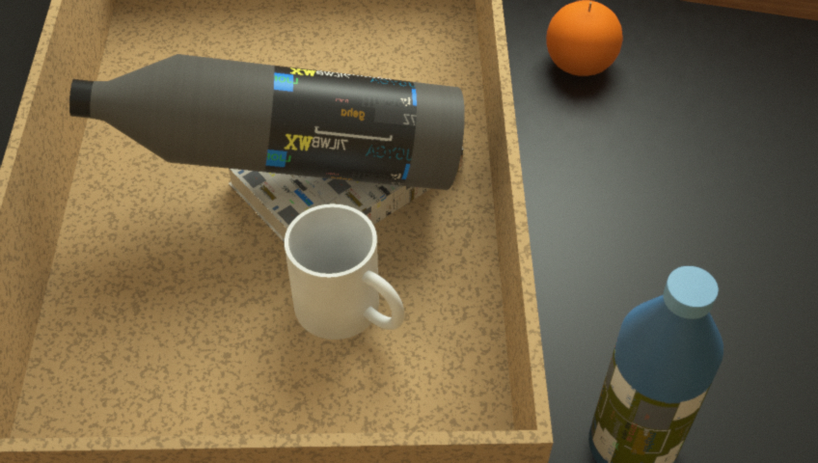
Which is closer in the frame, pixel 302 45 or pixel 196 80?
pixel 196 80

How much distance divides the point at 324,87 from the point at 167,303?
22.2cm

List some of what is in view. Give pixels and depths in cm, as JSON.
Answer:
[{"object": "bottle", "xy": [284, 120], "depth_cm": 80.4}]

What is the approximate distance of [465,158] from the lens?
0.952 m

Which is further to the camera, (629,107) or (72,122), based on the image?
(629,107)

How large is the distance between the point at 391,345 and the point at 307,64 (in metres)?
0.343

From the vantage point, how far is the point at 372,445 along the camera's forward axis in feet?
2.115

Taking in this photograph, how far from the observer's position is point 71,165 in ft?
3.061

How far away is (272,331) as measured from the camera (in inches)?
32.86

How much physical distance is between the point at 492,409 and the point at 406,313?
110 millimetres

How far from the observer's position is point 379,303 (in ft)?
2.795

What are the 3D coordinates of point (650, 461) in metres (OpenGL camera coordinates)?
(0.172, -0.163, -0.728)

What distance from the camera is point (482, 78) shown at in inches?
39.87

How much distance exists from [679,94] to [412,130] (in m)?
0.329

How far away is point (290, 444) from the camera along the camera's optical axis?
0.645 meters

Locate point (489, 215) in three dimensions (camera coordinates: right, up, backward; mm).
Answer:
(72, 14, -910)

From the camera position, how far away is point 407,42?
1.051 m
